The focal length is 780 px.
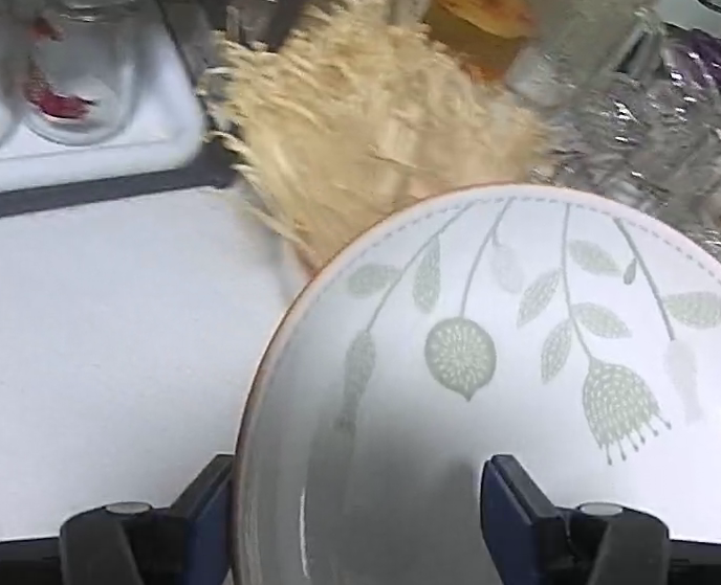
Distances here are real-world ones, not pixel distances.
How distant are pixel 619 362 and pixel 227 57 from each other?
212mm

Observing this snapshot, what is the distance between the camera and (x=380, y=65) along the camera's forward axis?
1.073ft

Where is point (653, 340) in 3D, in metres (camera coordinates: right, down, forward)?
(0.083, 0.014, 0.213)

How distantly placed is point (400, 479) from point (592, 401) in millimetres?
64

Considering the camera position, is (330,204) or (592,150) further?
(592,150)

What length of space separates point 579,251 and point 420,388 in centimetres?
6.0

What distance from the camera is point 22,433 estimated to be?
30.1cm

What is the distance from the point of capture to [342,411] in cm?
17.3

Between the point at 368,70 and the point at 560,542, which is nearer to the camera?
the point at 560,542

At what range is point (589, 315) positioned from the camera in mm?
210

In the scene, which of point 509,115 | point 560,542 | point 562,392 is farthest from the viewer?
point 509,115

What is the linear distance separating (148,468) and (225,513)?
0.662 feet

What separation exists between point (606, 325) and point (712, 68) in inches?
13.38

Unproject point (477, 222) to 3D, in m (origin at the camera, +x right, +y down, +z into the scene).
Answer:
(0.029, -0.018, 0.197)

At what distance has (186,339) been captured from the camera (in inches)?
14.12

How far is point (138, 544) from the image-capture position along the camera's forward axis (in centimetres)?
10.4

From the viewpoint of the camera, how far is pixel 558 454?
0.202 metres

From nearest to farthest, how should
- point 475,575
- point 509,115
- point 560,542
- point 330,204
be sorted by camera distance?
point 560,542 < point 475,575 < point 330,204 < point 509,115

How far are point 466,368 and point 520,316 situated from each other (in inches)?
0.85

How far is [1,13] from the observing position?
32.7 centimetres

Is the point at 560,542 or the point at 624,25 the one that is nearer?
the point at 560,542

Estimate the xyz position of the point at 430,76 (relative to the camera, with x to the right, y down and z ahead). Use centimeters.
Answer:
(3.2, -9.9, 35.1)

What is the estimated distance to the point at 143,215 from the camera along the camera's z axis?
0.388 m
